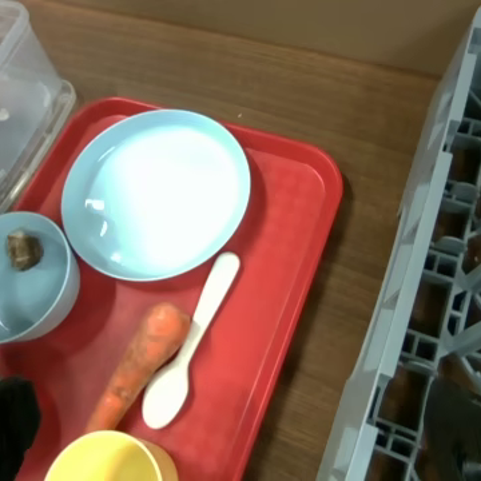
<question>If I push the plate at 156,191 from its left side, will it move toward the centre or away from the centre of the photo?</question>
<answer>toward the centre</answer>
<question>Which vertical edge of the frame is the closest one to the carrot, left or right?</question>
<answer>left</answer>
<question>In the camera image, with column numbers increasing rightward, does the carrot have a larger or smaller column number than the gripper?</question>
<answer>smaller</answer>
